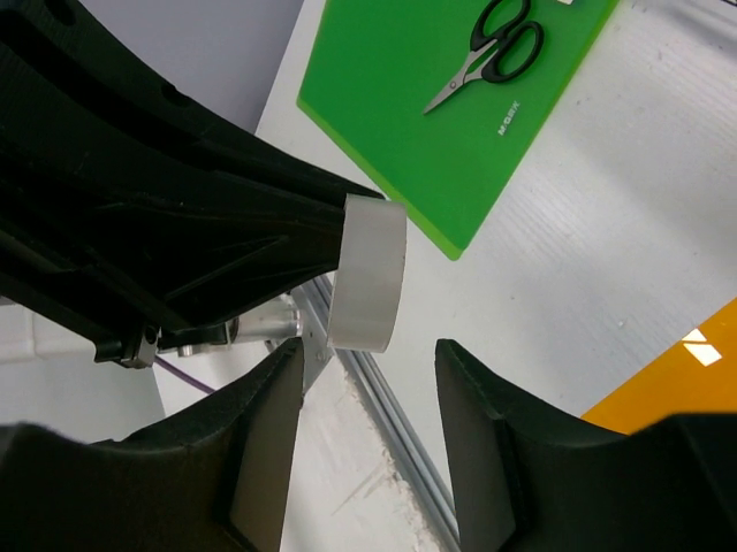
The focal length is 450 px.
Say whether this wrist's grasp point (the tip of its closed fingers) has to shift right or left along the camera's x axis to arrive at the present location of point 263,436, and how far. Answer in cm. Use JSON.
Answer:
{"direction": "left", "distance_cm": 2.1}

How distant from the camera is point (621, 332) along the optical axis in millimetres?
276

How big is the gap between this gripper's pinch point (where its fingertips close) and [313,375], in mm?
391

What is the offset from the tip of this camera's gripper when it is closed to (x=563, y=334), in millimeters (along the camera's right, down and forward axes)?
(130, 14, 156)

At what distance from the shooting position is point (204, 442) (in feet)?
0.222

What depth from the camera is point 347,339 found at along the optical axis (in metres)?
0.140

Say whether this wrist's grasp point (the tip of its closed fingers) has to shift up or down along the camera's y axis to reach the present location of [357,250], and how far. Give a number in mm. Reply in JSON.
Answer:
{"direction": "up", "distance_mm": 32}

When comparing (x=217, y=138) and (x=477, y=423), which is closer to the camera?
(x=477, y=423)

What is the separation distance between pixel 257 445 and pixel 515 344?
0.904ft

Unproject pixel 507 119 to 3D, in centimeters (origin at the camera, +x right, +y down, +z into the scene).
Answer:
(9.7, -11.7, 32.8)

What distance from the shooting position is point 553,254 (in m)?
0.308

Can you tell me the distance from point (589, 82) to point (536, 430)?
0.284 metres

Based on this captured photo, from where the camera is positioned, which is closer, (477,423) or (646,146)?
(477,423)

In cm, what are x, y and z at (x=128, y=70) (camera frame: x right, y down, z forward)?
(-6.7, -5.7, 12.3)

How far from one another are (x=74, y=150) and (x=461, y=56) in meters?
0.325

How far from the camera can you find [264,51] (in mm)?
608

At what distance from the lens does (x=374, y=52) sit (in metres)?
0.434

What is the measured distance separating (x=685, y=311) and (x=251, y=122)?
0.616 metres

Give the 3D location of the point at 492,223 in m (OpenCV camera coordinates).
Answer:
(0.090, -0.042, 0.344)

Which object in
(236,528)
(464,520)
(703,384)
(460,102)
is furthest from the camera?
(460,102)

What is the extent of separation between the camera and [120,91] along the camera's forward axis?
11.8 cm

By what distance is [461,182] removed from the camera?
1.194 ft

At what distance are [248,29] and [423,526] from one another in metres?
0.605

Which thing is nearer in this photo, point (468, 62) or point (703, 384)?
point (703, 384)

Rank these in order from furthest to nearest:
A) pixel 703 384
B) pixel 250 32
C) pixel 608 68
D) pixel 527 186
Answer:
1. pixel 250 32
2. pixel 527 186
3. pixel 608 68
4. pixel 703 384

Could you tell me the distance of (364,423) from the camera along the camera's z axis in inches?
18.10
